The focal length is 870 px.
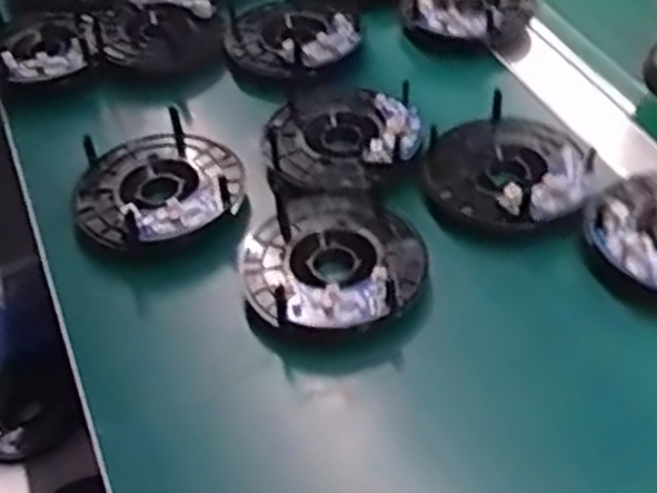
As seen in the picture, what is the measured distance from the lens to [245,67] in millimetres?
632

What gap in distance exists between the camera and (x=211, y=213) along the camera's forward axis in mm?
515

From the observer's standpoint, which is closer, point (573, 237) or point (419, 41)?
point (573, 237)

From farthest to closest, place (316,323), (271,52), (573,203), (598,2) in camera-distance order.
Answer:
(598,2)
(271,52)
(573,203)
(316,323)

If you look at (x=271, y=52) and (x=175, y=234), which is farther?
(x=271, y=52)

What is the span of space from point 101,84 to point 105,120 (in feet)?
0.087

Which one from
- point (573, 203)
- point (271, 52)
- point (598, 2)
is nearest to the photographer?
point (573, 203)

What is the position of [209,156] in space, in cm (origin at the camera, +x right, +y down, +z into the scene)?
(-7.6, -5.7, 55.7)

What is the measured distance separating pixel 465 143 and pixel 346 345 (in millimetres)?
163

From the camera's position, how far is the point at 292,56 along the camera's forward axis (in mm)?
613

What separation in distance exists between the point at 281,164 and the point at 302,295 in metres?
0.118

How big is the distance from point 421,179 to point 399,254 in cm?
6.1

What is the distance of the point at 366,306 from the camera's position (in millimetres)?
456

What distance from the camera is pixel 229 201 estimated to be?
0.524 meters

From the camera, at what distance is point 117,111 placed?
634 mm

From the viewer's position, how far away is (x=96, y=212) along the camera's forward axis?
523 mm

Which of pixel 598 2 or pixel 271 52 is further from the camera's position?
pixel 598 2

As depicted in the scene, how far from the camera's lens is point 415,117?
1.852ft

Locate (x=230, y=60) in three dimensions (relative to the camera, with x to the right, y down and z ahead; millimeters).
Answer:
(-71, -135, 634)

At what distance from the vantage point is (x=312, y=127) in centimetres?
57.5

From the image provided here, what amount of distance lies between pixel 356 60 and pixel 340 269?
192 millimetres

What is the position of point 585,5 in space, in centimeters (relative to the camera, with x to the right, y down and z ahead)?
(37.8, -35.5, 127.0)

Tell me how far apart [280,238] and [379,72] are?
0.180m
